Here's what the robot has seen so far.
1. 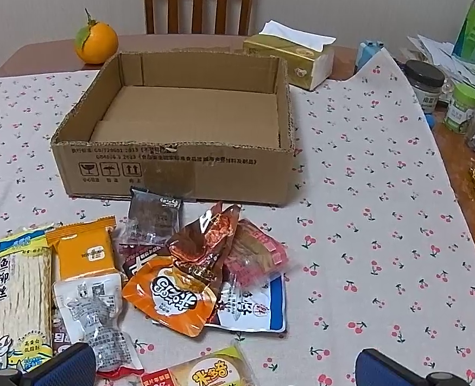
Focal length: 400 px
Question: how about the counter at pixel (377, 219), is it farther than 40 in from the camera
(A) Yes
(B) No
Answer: (B) No

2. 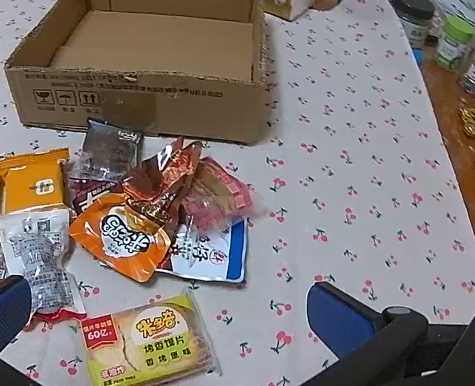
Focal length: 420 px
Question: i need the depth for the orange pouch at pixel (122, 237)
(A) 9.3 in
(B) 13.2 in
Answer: (B) 13.2 in

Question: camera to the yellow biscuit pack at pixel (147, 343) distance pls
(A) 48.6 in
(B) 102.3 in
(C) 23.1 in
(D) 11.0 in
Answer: (D) 11.0 in

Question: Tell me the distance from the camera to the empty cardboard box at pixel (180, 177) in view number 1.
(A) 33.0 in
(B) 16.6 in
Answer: (B) 16.6 in

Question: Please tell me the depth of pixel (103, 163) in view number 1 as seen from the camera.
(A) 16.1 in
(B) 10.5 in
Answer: (A) 16.1 in

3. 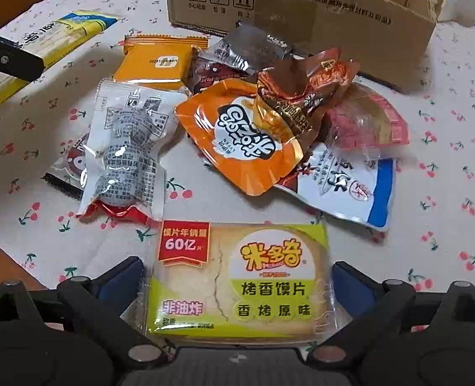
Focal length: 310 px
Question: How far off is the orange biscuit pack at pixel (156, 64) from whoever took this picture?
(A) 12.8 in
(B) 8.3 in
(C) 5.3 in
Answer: (B) 8.3 in

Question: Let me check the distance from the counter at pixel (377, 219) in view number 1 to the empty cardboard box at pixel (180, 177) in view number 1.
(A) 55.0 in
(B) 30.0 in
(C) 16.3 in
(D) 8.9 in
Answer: (D) 8.9 in

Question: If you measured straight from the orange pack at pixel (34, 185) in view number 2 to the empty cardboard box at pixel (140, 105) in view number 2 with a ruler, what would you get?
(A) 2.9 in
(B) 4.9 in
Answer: (B) 4.9 in

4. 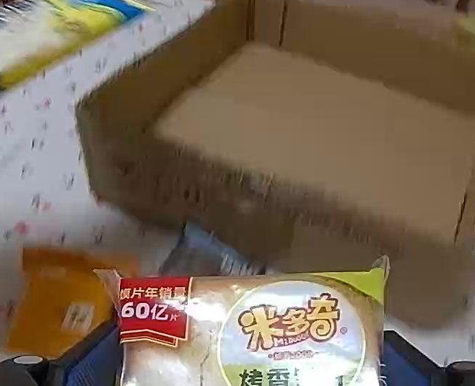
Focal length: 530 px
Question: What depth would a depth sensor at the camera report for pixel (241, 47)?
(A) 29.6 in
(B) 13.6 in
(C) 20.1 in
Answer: (C) 20.1 in

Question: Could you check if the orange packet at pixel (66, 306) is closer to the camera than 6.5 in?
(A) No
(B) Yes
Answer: (A) No

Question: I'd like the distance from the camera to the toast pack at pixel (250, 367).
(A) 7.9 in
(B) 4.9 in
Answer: (B) 4.9 in

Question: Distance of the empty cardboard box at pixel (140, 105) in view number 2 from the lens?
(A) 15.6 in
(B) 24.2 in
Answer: (A) 15.6 in

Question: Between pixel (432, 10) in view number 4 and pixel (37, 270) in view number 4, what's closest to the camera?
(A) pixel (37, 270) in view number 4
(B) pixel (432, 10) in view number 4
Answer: (A) pixel (37, 270) in view number 4

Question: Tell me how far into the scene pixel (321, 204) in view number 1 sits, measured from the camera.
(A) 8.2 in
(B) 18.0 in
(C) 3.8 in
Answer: (B) 18.0 in

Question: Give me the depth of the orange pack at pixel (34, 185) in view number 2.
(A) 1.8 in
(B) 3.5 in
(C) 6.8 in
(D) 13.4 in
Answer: (D) 13.4 in

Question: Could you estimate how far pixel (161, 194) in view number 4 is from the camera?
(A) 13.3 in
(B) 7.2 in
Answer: (A) 13.3 in

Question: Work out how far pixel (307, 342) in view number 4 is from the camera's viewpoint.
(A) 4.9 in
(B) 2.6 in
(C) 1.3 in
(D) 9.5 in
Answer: (A) 4.9 in

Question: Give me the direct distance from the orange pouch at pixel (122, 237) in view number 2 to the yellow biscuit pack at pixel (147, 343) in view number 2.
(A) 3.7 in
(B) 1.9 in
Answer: (A) 3.7 in

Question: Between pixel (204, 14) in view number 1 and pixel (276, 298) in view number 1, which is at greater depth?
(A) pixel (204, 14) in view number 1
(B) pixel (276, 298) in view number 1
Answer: (A) pixel (204, 14) in view number 1

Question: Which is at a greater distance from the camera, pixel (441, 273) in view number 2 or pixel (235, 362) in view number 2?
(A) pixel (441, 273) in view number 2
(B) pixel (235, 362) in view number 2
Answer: (A) pixel (441, 273) in view number 2

